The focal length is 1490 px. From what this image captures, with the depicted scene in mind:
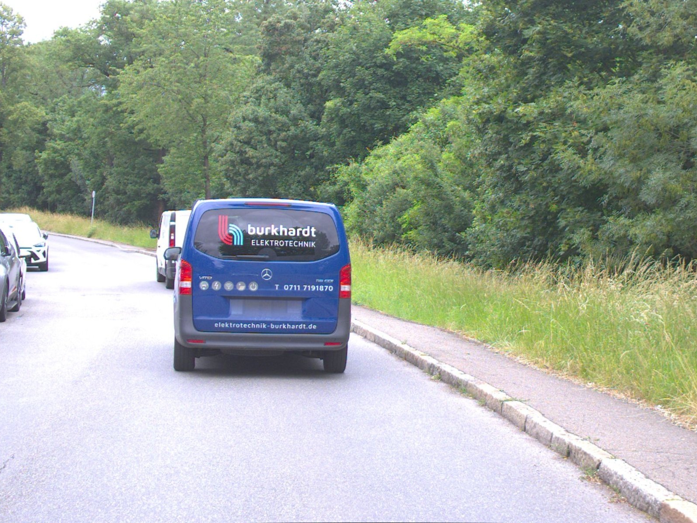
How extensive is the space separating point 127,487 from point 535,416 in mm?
3875

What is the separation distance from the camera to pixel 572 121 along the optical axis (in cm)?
2628

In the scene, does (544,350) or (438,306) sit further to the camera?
(438,306)

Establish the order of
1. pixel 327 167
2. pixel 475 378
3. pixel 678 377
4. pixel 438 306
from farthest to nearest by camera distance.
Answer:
pixel 327 167 → pixel 438 306 → pixel 475 378 → pixel 678 377

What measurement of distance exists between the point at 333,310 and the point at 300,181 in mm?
46409

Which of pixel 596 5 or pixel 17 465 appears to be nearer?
pixel 17 465

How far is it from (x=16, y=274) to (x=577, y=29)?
1072 centimetres

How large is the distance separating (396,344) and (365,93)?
128ft

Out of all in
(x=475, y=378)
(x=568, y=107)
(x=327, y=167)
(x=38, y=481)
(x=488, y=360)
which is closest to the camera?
(x=38, y=481)

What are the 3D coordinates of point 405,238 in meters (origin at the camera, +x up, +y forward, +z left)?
(0.65, 42.45, -1.62)

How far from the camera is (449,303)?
28688 mm

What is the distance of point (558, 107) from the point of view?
26026 millimetres

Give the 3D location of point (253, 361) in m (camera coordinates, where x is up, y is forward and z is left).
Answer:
(-1.00, 14.99, 0.96)

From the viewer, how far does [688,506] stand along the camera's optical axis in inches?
316

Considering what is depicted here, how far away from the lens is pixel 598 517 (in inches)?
327

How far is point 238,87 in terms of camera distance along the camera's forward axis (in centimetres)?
7536

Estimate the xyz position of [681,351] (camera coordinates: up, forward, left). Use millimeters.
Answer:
(-805, 13435, -3010)

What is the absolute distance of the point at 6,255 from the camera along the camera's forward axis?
25.5 meters

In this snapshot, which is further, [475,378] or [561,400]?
[475,378]

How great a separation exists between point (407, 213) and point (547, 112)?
54.1 ft

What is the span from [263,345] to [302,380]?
0.98 m

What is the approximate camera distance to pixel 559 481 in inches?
371

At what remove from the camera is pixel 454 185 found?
125 feet
